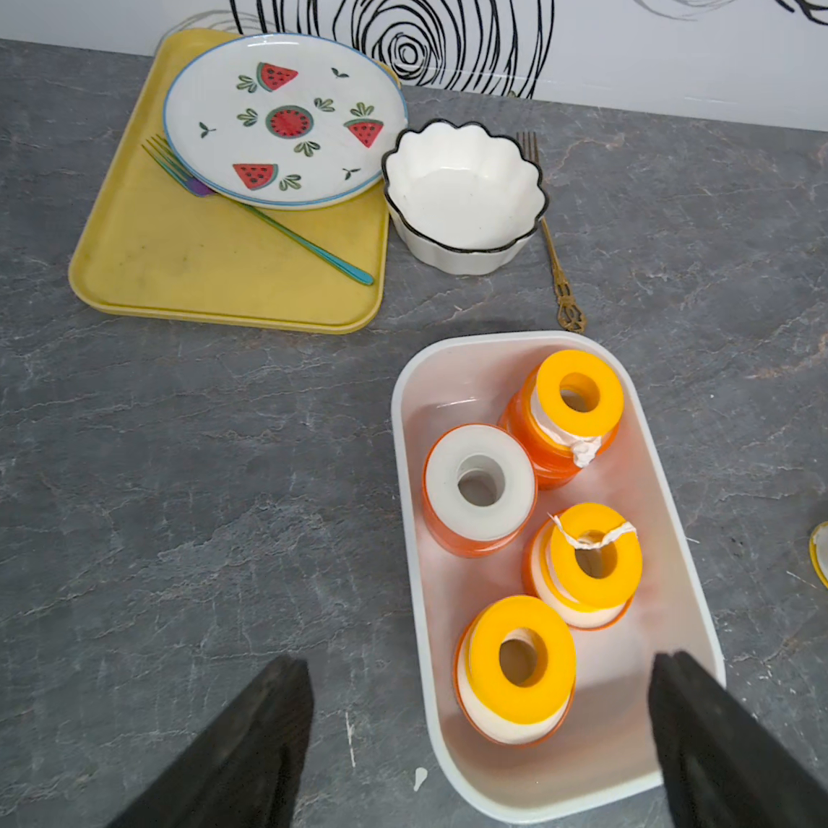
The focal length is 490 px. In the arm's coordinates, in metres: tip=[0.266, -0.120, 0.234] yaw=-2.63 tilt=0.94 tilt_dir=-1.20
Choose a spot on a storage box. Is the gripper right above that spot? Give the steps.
Storage box: at (541, 794)
Going straight down, the gripper lands at: (407, 660)
Offset right in the picture ≈ 0.066 m
Offset up in the picture ≈ -0.056 m
Picture right, in the arm's axes = (cos(yaw), sin(yaw)) = (cos(-2.63), sin(-2.63)) = (-0.872, -0.490)
Picture up, in the arm's axes = (-sin(yaw), cos(yaw)) = (0.490, -0.872)
Move = offset right · picture right + offset up · picture up = 0.066 · (-0.872, -0.490) + (-0.056) · (0.490, -0.872) = (-0.085, 0.016) m
Goal = tip + move = (0.266, -0.120) + (-0.085, 0.016) = (0.181, -0.104) m
Length of the move = √((-0.085)² + 0.016²) = 0.086 m
Lined up (within 0.02 m)? 0.086 ≥ 0.02, so no
